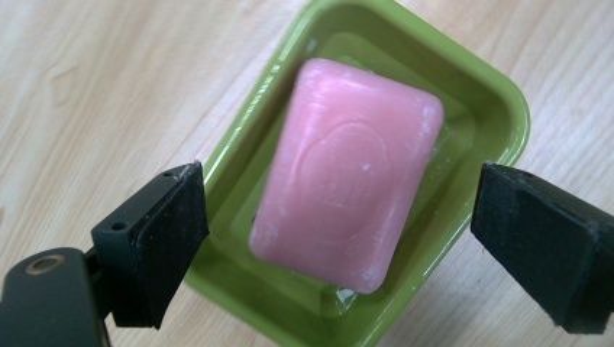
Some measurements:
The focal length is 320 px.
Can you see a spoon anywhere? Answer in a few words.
No, there's no spoon.
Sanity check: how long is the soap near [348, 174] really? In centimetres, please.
7.4
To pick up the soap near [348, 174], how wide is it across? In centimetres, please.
5.0
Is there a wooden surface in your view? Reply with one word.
Yes
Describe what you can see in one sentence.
A pink bar of soap sits in a green dish on a light wood surface, with black gripper fingers on either side.
